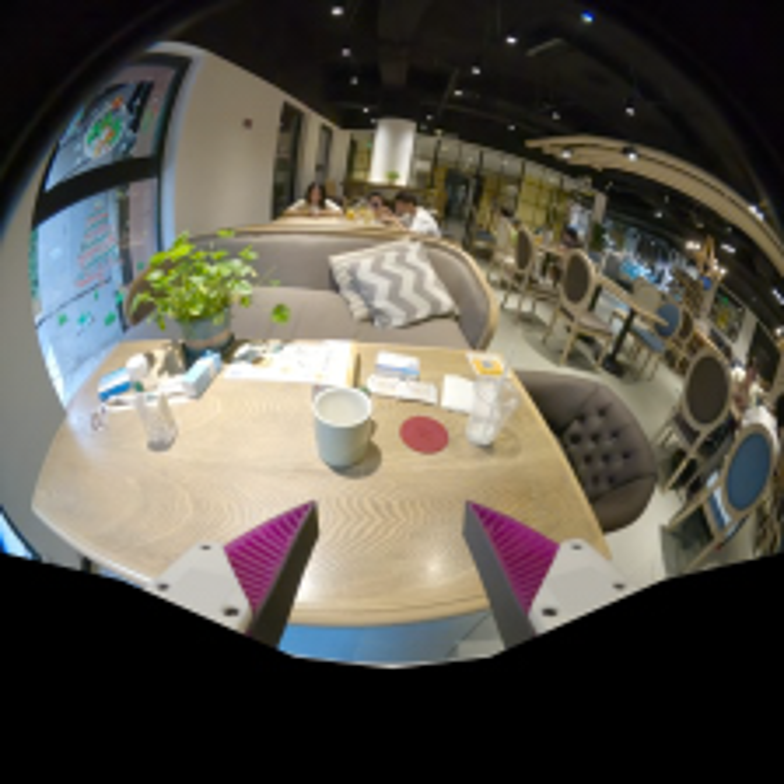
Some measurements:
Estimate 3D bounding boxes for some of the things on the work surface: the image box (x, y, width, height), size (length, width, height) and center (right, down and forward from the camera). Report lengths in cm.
1. white ceramic mug: [312, 388, 59, 81], [8.7, 8.4, 9.6], [-7.6, 5.8, 46.2] cm

